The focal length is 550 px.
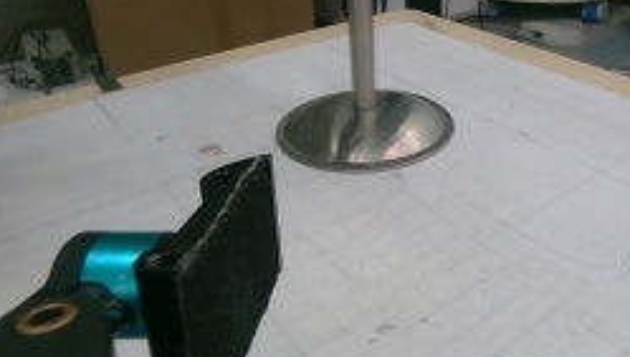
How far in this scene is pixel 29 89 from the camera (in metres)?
2.170

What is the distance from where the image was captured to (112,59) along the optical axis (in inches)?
71.45

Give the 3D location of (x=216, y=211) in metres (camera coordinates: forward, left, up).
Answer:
(0.083, 0.014, -0.005)

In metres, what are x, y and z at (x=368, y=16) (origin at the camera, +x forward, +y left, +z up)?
(0.410, -0.041, 0.122)

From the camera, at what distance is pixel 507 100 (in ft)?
1.590

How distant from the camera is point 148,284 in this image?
7.0 centimetres

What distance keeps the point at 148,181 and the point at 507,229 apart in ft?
0.849

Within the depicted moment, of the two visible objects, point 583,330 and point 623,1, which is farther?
point 623,1

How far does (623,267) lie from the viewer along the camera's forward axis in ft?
0.938

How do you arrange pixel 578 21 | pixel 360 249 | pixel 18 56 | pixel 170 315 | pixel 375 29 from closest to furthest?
pixel 170 315, pixel 360 249, pixel 375 29, pixel 18 56, pixel 578 21

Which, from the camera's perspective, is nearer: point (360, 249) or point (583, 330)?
point (583, 330)

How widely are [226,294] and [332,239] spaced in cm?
25.9

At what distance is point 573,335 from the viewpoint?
252 mm

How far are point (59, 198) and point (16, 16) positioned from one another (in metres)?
2.222

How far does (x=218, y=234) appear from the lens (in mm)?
81

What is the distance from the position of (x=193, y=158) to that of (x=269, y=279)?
35.8 centimetres

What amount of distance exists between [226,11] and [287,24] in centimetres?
24.6

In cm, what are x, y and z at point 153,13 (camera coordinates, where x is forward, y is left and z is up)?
(180.8, 49.7, 51.7)

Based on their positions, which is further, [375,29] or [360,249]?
[375,29]

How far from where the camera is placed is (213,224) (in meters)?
0.081

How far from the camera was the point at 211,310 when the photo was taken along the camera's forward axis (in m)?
0.078

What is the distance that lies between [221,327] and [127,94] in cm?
53.2

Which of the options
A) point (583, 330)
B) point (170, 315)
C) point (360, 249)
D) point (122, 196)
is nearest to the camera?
point (170, 315)
